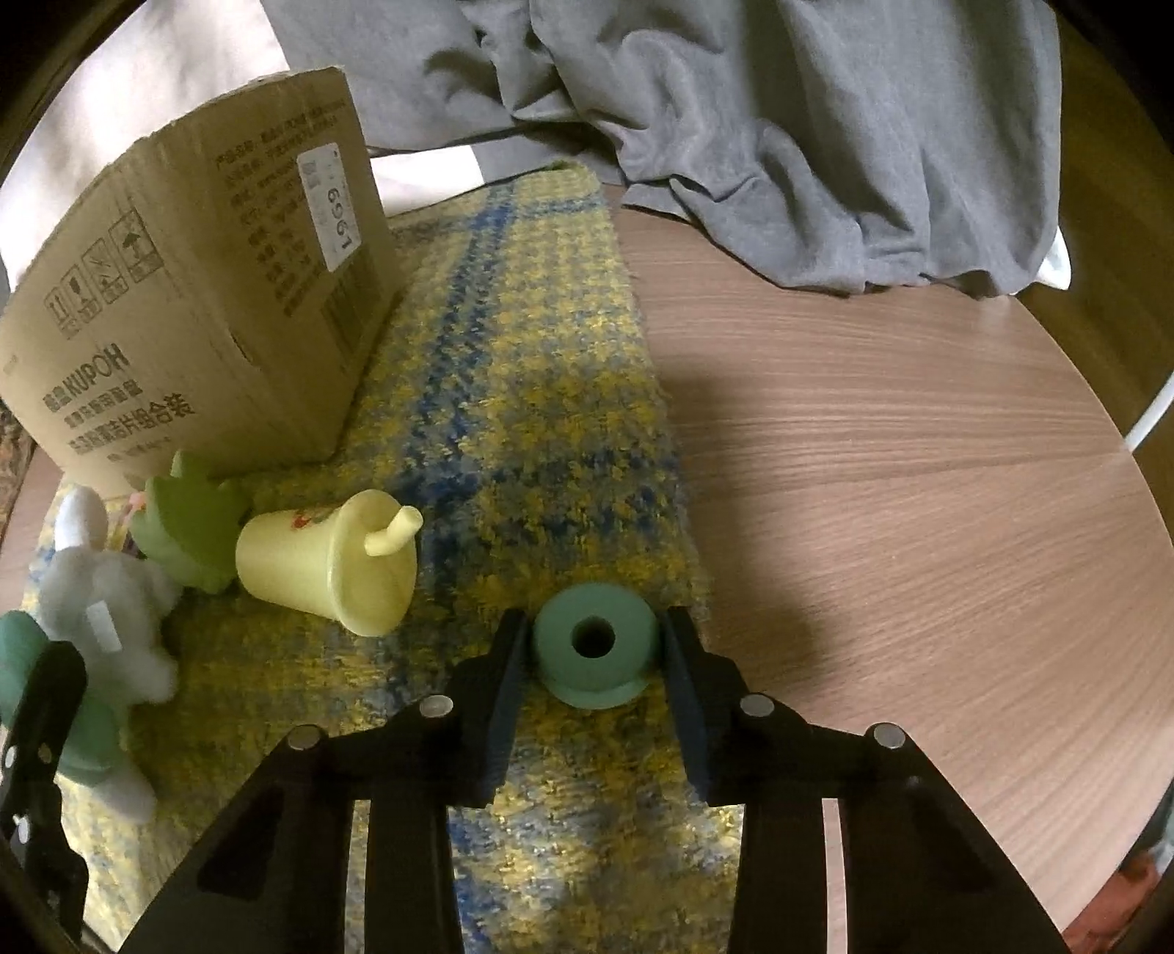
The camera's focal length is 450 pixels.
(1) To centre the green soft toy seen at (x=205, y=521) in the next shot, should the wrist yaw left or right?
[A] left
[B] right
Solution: [A] left
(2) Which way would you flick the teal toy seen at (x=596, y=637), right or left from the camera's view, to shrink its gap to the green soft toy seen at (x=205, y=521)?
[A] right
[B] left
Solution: [B] left
